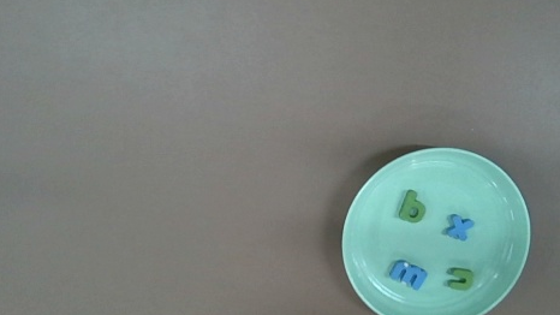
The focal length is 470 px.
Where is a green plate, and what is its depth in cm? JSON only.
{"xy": [428, 279], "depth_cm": 52.1}
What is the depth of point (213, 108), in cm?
48.0
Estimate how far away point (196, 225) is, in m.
0.506
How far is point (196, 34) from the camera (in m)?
0.464
